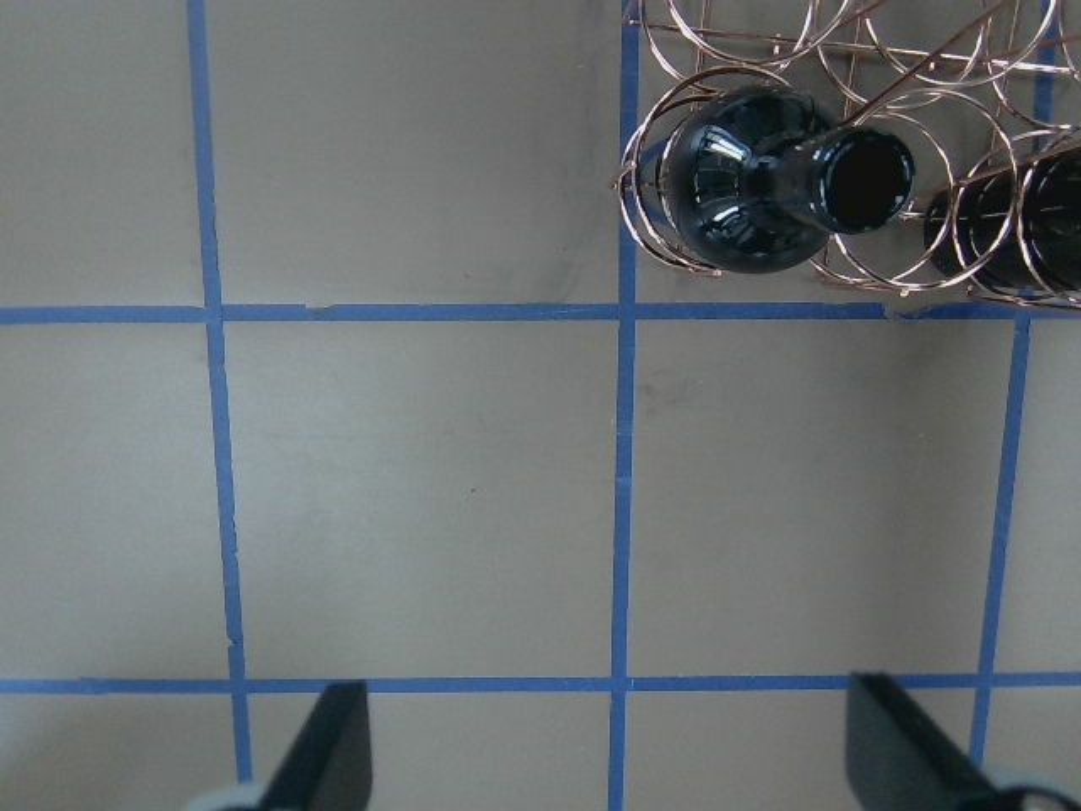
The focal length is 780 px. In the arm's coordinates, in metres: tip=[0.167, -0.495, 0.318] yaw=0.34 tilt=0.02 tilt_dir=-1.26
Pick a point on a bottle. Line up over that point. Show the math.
Bottle: at (764, 178)
Spot straight below the gripper: (565, 442)
Error right in the picture ~ 0.062 m
Error up in the picture ~ 0.121 m
Picture right, in the arm's axes = (cos(yaw), sin(yaw)) = (cos(0.34), sin(0.34)) = (0.943, 0.333)
Picture up, in the arm's axes = (-sin(yaw), cos(yaw)) = (-0.333, 0.943)
Move = error right * picture right + error up * picture up = 0.062 * (0.943, 0.333) + 0.121 * (-0.333, 0.943) = (0.018, 0.135) m
New position = tip + move = (0.167, -0.495) + (0.018, 0.135) = (0.185, -0.360) m
Length of the move = sqrt(0.018**2 + 0.135**2) = 0.136 m
Lined up already (within 0.02 m)? 0.136 >= 0.02, so no
